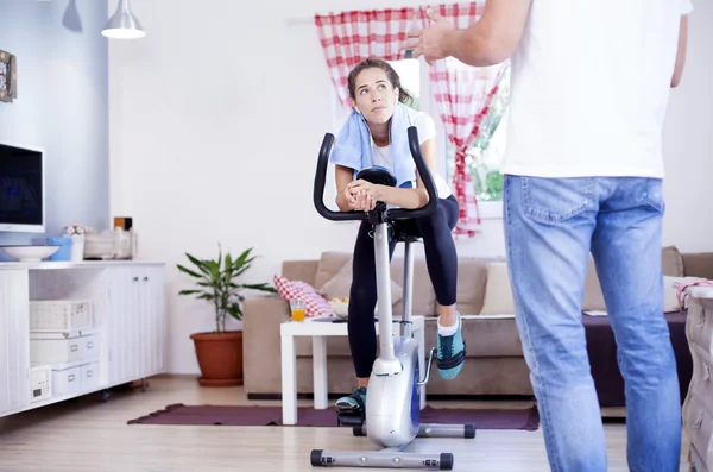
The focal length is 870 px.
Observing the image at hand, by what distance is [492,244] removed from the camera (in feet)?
17.4

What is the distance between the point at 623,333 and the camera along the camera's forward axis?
5.49 feet

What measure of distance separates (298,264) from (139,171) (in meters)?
1.35

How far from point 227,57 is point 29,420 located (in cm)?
264

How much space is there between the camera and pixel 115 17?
16.7 ft

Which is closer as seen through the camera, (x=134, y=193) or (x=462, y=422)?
(x=462, y=422)

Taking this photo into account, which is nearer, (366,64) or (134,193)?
(366,64)

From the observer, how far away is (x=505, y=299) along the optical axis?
15.3 feet

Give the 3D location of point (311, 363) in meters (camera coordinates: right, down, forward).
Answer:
(-0.23, 0.67, 4.58)

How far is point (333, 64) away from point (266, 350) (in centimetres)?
190

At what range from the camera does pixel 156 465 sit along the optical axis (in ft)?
10.2

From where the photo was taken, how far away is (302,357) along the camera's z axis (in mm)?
4609

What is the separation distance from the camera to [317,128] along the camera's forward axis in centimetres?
555

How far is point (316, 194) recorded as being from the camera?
8.63 feet

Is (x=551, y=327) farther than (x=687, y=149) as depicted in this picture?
No

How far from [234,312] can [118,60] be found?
190cm

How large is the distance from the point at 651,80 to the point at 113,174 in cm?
469

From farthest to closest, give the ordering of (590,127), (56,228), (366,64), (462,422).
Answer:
(56,228) > (462,422) > (366,64) > (590,127)

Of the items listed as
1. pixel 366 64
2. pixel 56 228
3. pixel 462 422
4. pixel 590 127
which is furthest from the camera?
pixel 56 228

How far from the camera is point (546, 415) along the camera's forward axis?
1600 millimetres

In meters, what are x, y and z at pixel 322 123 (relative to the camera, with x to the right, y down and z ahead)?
(-0.22, -0.72, 5.54)

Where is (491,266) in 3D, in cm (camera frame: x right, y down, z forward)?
(75, 17, 483)

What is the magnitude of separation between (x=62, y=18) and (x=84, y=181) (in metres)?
0.99
